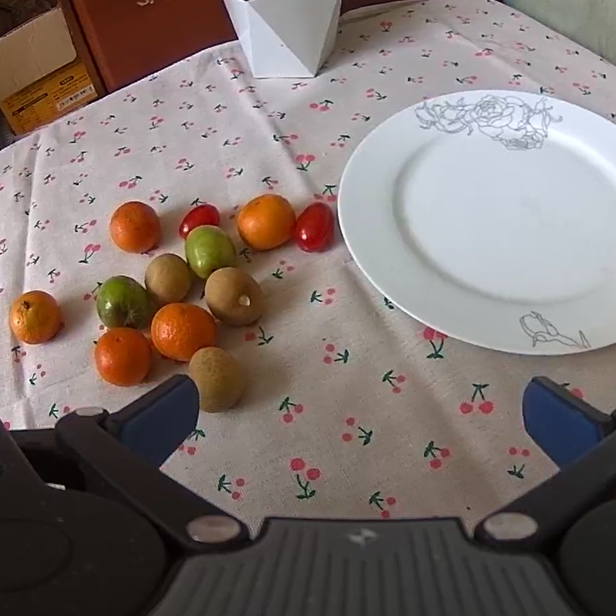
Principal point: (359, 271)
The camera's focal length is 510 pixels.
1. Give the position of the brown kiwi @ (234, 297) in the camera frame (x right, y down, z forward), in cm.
(-6.1, 1.7, 23.7)
